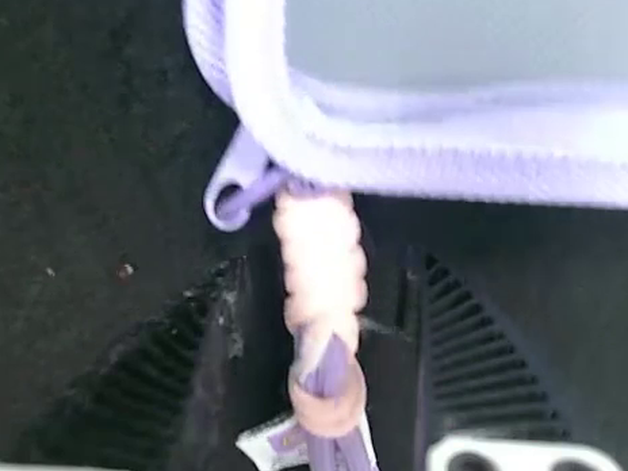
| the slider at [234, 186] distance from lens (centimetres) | 12 |
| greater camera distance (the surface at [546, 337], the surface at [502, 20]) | surface at [546, 337] |
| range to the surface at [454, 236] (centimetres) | 15 |
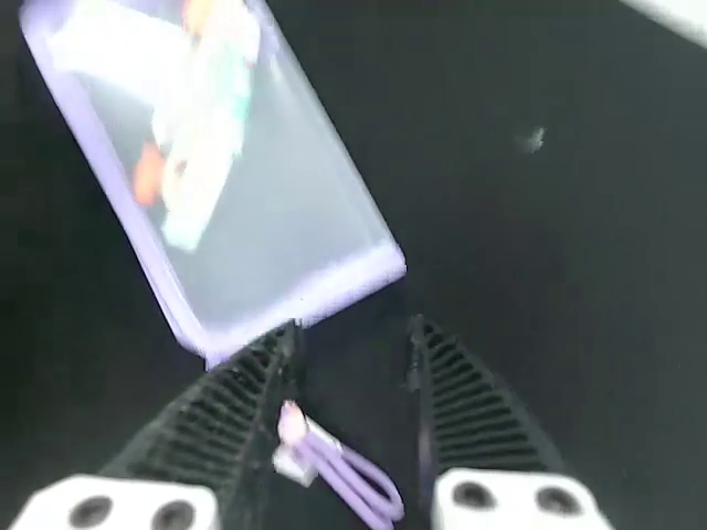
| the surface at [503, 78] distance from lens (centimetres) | 33 |
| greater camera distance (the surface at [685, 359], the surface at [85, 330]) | surface at [685, 359] |
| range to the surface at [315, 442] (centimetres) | 27 |
